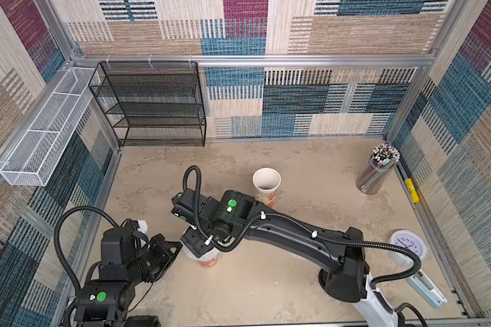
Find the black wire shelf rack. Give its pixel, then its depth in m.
(146, 103), 1.125 m
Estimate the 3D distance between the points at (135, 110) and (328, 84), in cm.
75.9
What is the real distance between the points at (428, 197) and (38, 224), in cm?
127.1
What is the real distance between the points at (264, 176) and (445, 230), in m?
0.634
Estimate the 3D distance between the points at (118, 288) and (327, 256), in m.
0.365
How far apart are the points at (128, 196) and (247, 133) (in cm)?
55.0
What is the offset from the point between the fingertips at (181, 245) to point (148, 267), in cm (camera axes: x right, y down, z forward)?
-4.1, 1.2, -13.1
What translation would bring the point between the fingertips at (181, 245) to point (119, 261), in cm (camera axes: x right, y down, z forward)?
-7.2, -2.6, -20.5
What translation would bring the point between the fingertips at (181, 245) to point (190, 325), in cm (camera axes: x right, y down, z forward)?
1.4, 23.5, 5.1
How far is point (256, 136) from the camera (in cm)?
126.4
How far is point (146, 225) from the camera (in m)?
0.705
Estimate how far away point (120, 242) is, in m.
0.535
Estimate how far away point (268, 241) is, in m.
0.523
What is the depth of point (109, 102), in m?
1.108
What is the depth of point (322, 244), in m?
0.492
